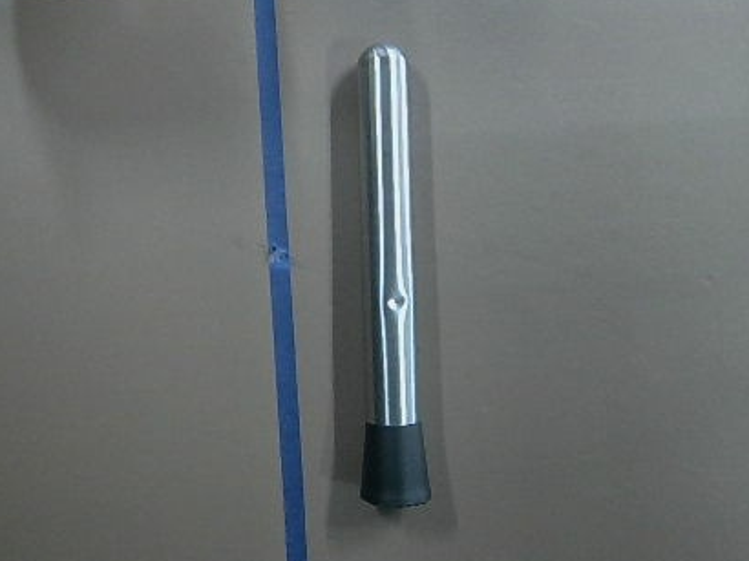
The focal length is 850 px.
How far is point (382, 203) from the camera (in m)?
0.386
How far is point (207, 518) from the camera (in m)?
0.395
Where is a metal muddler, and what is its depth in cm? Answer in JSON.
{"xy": [391, 455], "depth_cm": 37.6}
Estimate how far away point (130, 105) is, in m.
0.396
